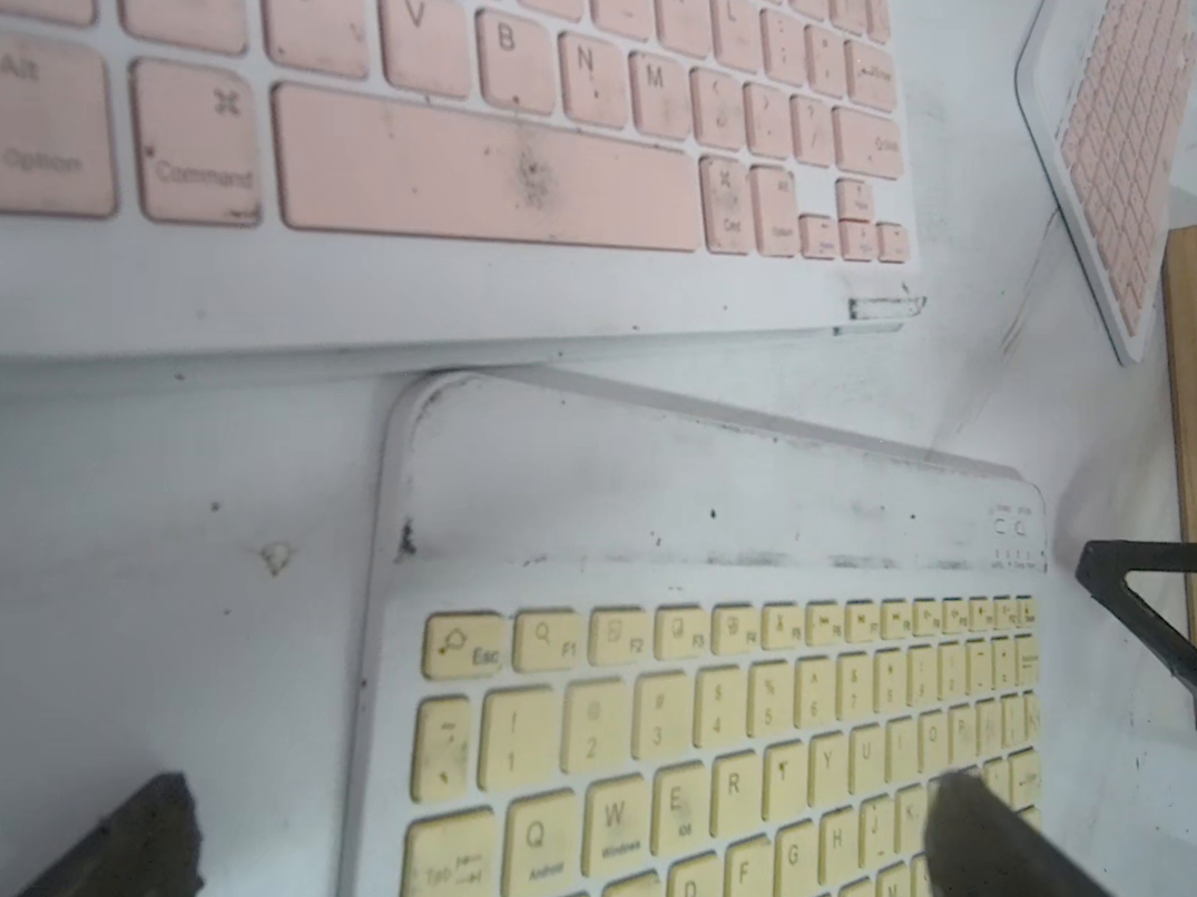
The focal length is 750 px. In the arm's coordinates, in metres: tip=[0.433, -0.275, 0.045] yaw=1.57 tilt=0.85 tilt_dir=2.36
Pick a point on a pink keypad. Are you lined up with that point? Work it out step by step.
Pink keypad: at (316, 12)
Where the gripper would land if lowered vertically: (453, 755)
Gap right in the image ~ -0.030 m
Gap up in the image ~ 0.098 m
Image right, in the arm's axes = (cos(yaw), sin(yaw)) = (cos(1.57), sin(1.57)) = (0.001, 1.000)
Image up, in the arm's axes = (-sin(yaw), cos(yaw)) = (-1.000, 0.001)
Move = gap right * image right + gap up * image up = -0.030 * (0.001, 1.000) + 0.098 * (-1.000, 0.001) = (-0.098, -0.030) m
New position = tip + move = (0.433, -0.275) + (-0.098, -0.030) = (0.335, -0.305) m
Distance to move = sqrt((-0.098)**2 + (-0.030)**2) = 0.102 m
Lined up (within 0.02 m)? 0.102 >= 0.02, so no
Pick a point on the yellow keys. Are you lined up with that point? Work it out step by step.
Yellow keys: at (719, 762)
Where the gripper would land if lowered vertically: (453, 755)
Gap right in the image ~ 0.060 m
Gap up in the image ~ -0.013 m
Image right, in the arm's axes = (cos(yaw), sin(yaw)) = (cos(1.57), sin(1.57)) = (0.001, 1.000)
Image up, in the arm's axes = (-sin(yaw), cos(yaw)) = (-1.000, 0.001)
Move = gap right * image right + gap up * image up = 0.060 * (0.001, 1.000) + (-0.013) * (-1.000, 0.001) = (0.013, 0.060) m
New position = tip + move = (0.433, -0.275) + (0.013, 0.060) = (0.446, -0.215) m
Distance to move = sqrt(0.013**2 + 0.060**2) = 0.061 m
Lined up (within 0.02 m)? 0.061 >= 0.02, so no
